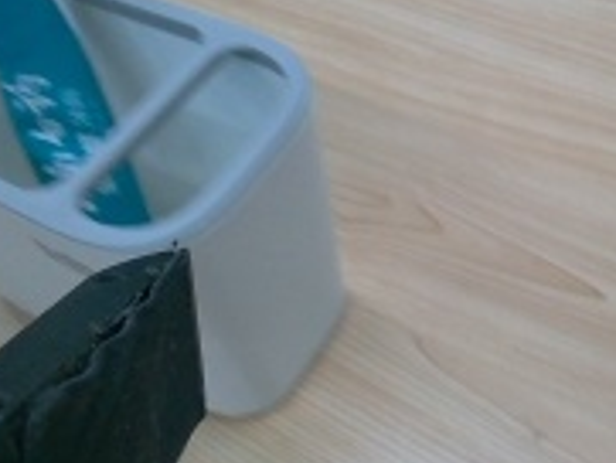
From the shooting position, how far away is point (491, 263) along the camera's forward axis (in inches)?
11.48

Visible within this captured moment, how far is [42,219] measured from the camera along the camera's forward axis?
0.190 m

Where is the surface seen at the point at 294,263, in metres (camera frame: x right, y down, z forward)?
(-0.003, 0.010, 0.228)

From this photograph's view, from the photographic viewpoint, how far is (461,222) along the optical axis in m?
0.306

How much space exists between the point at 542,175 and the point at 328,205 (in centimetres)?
12.7

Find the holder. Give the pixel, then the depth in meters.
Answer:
(243, 250), 0.199 meters

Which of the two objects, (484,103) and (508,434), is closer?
(508,434)

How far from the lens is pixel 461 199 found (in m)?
0.314

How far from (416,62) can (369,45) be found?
0.091 feet

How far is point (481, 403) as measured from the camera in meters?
0.257

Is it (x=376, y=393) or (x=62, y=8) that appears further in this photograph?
(x=376, y=393)

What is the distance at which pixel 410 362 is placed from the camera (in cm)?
27.2

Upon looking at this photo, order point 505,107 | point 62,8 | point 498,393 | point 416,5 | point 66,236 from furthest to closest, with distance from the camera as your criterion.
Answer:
point 416,5, point 505,107, point 498,393, point 62,8, point 66,236

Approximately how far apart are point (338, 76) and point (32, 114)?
16.9 cm

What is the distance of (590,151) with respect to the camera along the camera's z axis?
318 mm

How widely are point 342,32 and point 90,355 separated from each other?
340 mm

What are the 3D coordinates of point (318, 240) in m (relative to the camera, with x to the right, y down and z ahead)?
(0.004, 0.003, 0.235)

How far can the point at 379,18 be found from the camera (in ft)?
1.294
